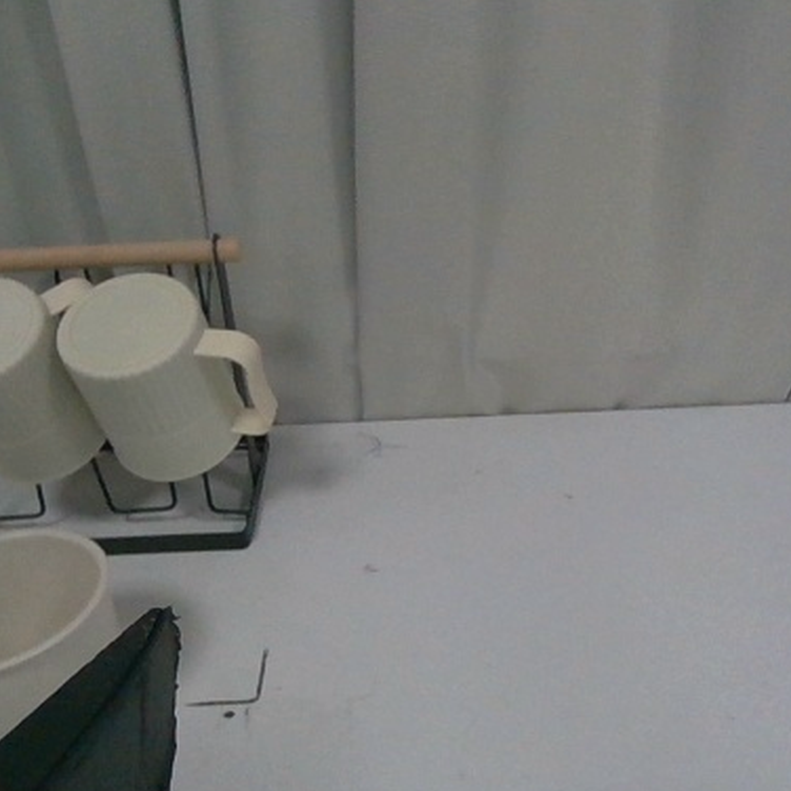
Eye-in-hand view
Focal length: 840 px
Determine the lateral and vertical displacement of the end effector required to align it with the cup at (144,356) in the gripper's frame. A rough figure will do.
left by 15 cm, then down by 11 cm
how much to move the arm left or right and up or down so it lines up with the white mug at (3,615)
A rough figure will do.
left by 21 cm, then down by 21 cm
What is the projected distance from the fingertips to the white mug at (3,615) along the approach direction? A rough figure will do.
23 cm
